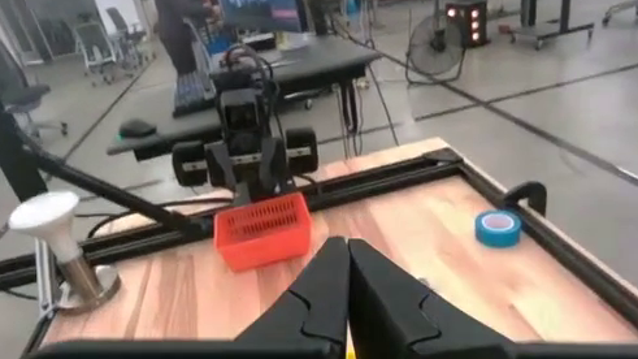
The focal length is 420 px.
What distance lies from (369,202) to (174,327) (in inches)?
15.37

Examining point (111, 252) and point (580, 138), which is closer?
point (111, 252)

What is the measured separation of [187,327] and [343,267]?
1.810 feet

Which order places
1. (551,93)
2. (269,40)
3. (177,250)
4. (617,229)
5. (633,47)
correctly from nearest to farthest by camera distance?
(177,250) < (269,40) < (617,229) < (551,93) < (633,47)

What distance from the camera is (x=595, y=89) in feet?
10.753

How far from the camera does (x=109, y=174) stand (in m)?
3.355

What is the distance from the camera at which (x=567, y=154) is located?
2.519 meters

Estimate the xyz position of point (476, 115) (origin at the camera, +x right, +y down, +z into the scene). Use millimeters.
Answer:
(1193, -489, 3239)

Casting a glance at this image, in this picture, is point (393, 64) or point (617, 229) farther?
point (393, 64)

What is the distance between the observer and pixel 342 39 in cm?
144.0

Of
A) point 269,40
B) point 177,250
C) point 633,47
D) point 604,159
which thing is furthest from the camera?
point 633,47

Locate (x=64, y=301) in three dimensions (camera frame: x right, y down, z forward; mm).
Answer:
(-399, 190, 641)

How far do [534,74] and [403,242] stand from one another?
3.692 metres

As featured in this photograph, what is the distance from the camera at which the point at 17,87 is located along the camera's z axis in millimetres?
4376

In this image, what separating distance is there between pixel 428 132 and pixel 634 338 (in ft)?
9.074

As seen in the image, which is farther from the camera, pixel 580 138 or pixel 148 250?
pixel 580 138

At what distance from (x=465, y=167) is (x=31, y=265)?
82.5 cm

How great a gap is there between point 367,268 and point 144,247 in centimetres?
74.1

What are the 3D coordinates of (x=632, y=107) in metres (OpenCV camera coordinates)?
(2.126, -0.490, 2.908)

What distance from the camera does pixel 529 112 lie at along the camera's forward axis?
122.73 inches

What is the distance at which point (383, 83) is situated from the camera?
428.0cm

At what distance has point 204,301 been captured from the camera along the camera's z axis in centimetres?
61.2

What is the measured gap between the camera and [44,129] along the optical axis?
441.2 cm
